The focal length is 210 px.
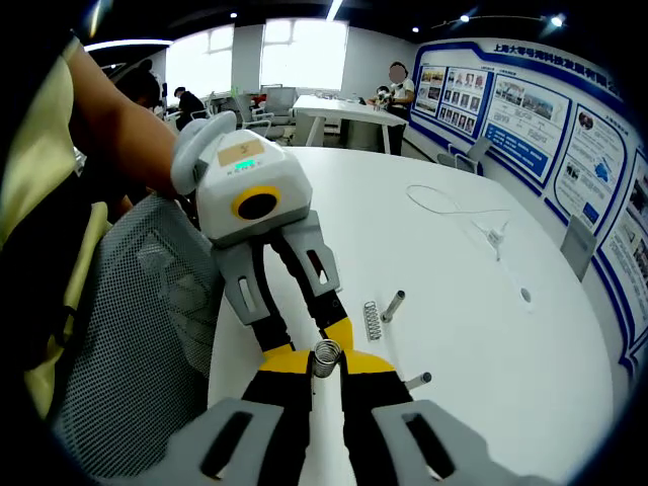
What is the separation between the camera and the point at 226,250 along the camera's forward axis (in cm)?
14.4

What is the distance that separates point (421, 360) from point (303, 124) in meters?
2.879

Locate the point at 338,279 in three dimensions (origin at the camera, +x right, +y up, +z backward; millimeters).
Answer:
(8, -22, -154)

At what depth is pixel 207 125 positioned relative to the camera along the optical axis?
98 mm

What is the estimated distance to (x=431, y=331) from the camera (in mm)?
263

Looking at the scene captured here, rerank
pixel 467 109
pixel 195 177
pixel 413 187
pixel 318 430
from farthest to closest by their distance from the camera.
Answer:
pixel 467 109 → pixel 413 187 → pixel 318 430 → pixel 195 177

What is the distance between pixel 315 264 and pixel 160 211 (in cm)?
21.2

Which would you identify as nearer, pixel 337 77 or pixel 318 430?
pixel 318 430

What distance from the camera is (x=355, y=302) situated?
0.291 meters

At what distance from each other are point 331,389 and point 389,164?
0.706 meters

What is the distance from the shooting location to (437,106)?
8.838 feet

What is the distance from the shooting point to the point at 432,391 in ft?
0.656

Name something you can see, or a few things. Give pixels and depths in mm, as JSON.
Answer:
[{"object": "spare spring", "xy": [373, 320], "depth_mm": 267}]

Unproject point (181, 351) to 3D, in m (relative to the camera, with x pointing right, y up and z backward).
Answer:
(-0.177, -0.124, -0.192)

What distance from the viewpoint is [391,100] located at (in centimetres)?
209.3

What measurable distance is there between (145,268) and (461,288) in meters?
0.471

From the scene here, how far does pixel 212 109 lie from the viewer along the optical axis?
298.2 centimetres

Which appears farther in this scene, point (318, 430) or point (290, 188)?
point (318, 430)
